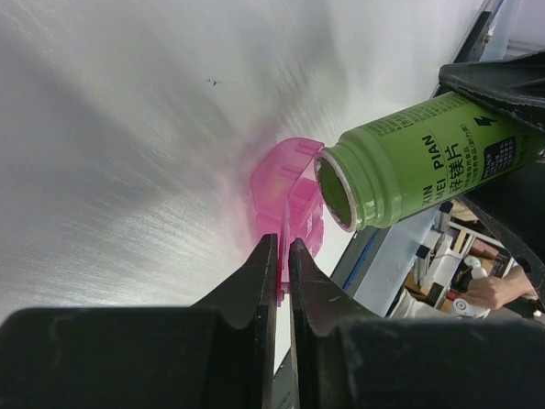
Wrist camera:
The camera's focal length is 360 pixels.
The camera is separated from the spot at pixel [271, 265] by 109 mm.
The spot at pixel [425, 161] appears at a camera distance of 150 mm.
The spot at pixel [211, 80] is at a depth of 130 mm.
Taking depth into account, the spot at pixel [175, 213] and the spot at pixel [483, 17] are 471 mm apart.
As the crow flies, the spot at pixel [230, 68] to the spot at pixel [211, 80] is 10 mm.
